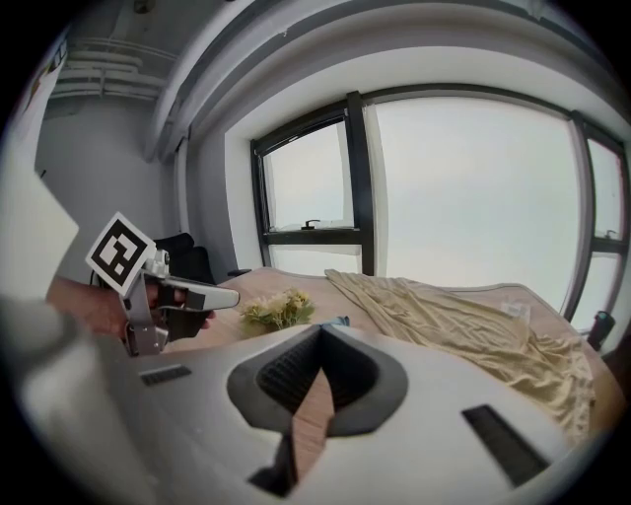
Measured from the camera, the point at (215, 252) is 122.1cm away.
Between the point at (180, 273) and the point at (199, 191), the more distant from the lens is the point at (199, 191).
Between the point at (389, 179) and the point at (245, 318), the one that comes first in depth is the point at (245, 318).
